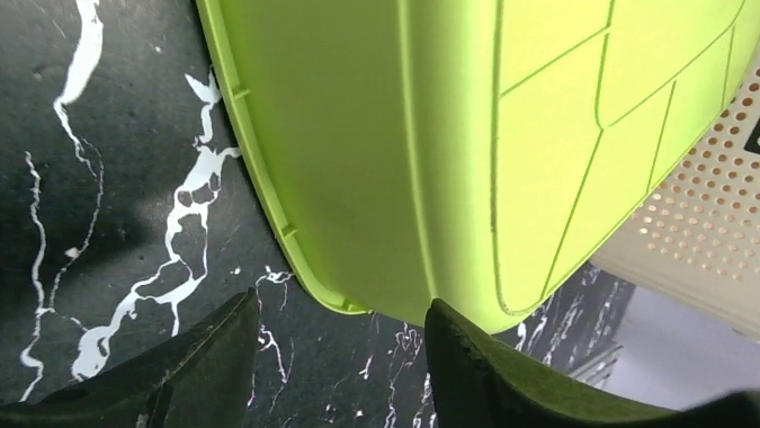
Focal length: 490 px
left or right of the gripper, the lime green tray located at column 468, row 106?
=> Right
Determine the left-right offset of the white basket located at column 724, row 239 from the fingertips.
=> 288 mm to the right
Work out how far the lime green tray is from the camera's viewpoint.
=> Approximately 123 mm
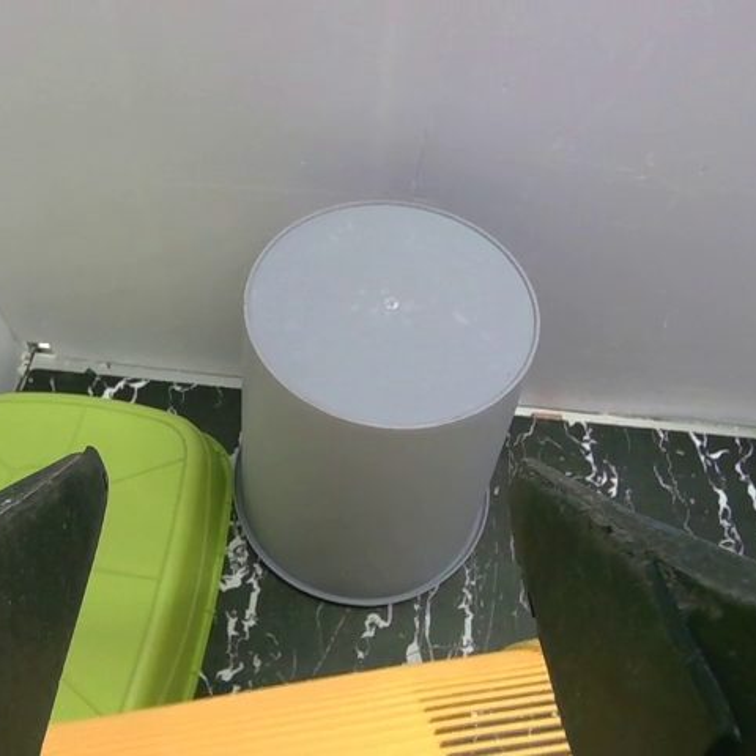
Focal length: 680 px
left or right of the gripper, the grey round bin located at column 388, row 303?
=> Right
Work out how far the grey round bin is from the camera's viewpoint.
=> Approximately 446 mm
